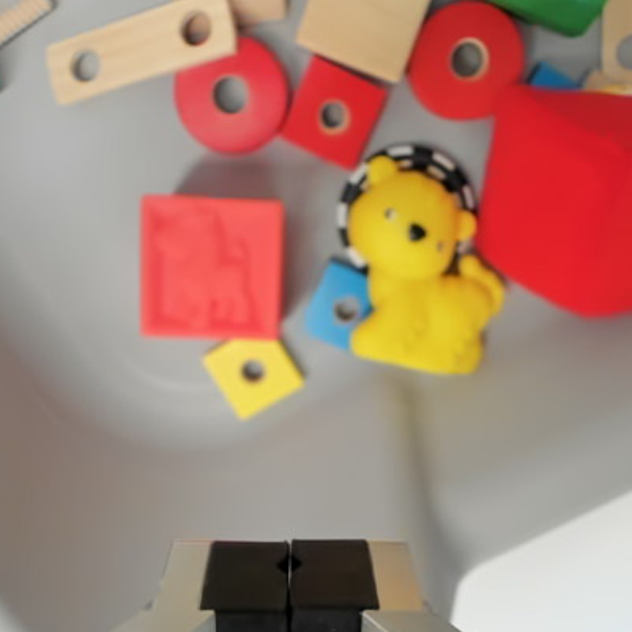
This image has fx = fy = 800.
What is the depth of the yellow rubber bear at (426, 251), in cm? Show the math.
Actual size ≈ 8.2 cm
Edges: (426, 175), (426, 371)
Apparent size = 371 − 175 = 196 px
Distance from the camera = focal length × actual size ÷ apparent size = 800 × 8.2 ÷ 196 = 33.5 cm
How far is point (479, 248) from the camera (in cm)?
35.2
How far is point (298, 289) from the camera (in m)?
0.371
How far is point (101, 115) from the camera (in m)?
0.346
